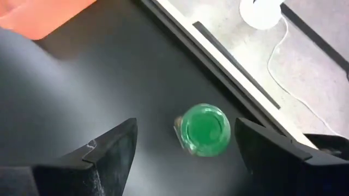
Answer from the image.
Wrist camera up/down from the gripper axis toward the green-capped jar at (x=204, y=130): down
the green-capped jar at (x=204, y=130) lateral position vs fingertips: right: 0.018 m
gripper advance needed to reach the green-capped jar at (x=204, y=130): 0.045 m
